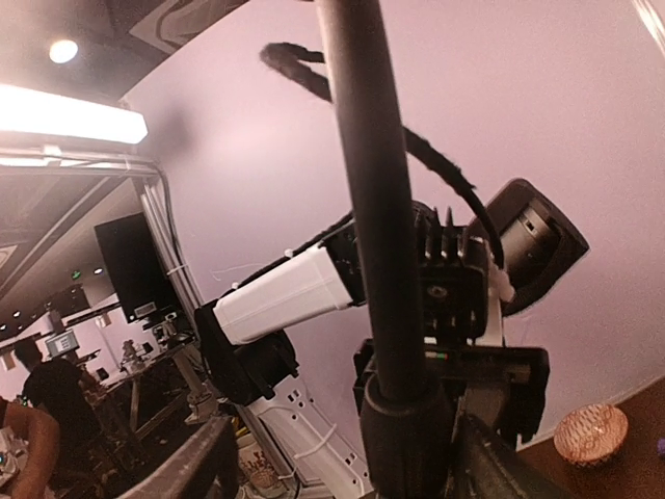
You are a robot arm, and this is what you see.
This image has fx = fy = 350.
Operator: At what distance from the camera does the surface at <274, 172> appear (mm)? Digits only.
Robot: 567
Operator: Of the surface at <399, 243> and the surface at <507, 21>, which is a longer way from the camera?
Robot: surface at <507, 21>
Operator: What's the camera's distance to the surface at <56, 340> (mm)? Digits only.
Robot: 2557
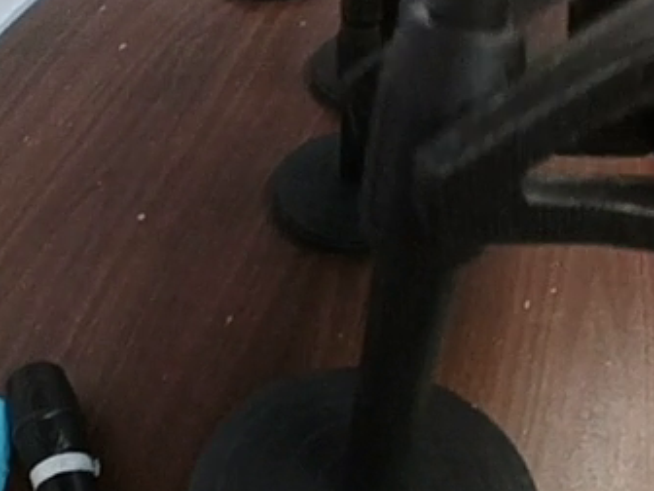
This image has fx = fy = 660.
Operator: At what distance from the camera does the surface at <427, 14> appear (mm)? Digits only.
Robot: 100
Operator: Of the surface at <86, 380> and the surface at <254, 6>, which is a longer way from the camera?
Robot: surface at <254, 6>
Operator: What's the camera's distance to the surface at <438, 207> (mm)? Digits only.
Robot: 104
